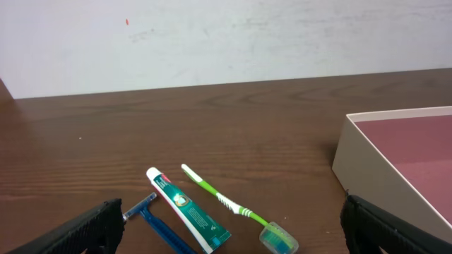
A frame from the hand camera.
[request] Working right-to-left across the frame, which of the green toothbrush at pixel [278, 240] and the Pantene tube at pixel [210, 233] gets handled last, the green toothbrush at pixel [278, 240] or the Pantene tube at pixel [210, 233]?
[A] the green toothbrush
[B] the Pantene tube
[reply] B
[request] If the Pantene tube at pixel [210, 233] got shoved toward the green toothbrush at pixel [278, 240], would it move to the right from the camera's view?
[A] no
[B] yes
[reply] B
